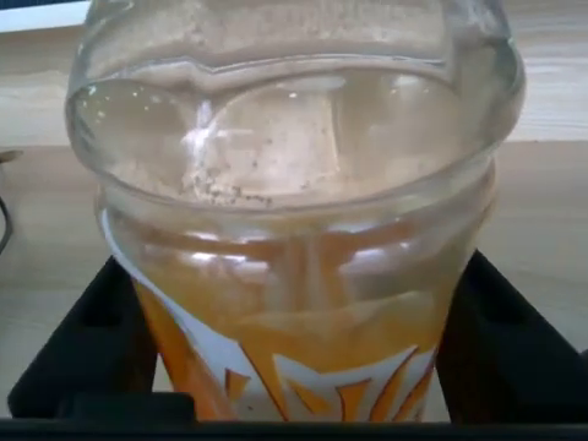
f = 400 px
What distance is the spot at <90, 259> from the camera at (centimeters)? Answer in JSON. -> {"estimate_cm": 31.0}
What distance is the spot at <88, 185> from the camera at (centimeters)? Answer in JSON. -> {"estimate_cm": 42.5}
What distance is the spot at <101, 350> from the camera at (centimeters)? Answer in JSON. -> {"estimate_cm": 7.1}
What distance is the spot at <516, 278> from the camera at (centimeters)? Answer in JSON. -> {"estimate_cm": 27.5}
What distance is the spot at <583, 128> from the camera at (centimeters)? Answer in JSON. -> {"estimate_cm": 42.9}
